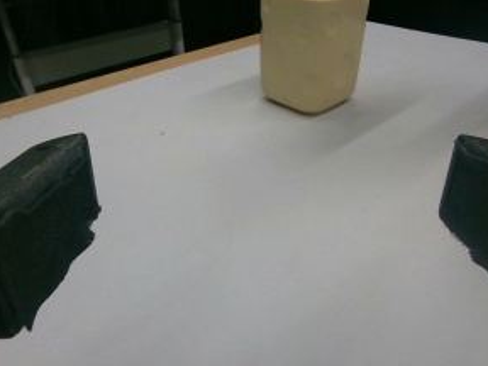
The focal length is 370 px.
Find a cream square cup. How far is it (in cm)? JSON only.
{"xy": [312, 12], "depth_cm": 31.2}
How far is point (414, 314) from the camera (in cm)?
18.7
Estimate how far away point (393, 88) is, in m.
0.42
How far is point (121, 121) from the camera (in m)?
0.38
